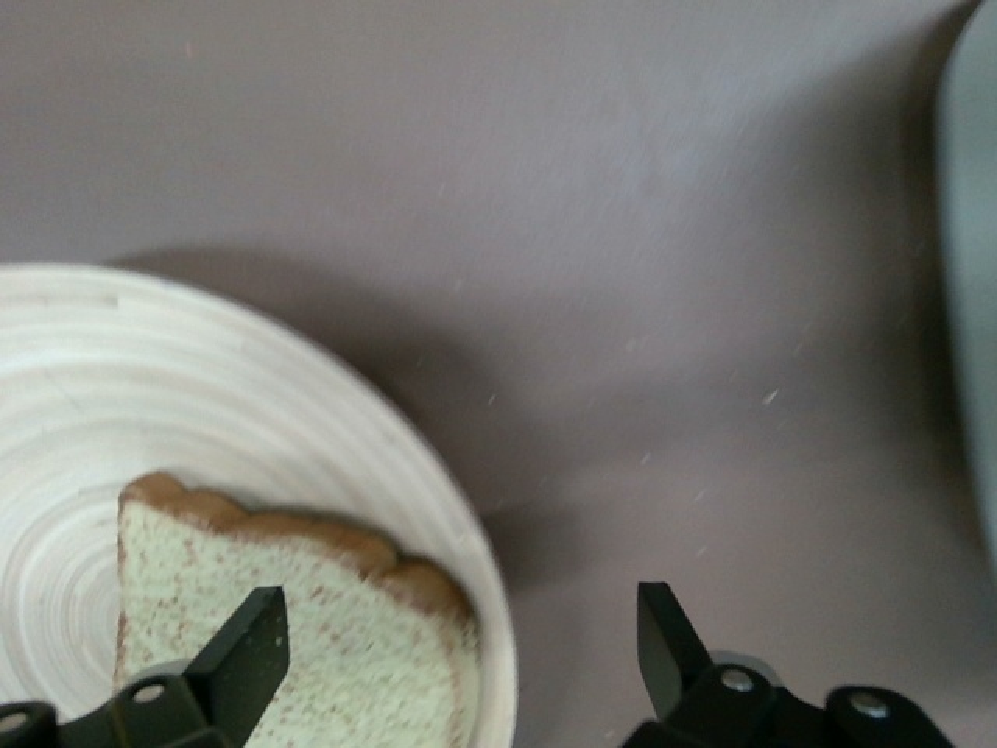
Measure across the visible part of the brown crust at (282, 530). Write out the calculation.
Physical size: about 12.8 cm
Endpoints: (135, 479), (465, 595)
Apparent size = sqrt((465 - 135)^2 + (595 - 479)^2) = 350 px
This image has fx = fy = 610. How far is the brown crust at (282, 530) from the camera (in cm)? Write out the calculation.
Depth = focal length * physical size / apparent size = 610 * 12.8 / 350 = 22.3 cm
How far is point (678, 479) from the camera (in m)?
0.24
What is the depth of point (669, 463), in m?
0.24
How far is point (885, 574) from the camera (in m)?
0.24
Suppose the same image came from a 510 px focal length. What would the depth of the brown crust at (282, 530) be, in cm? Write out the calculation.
Depth = focal length * physical size / apparent size = 510 * 12.8 / 350 = 18.7 cm
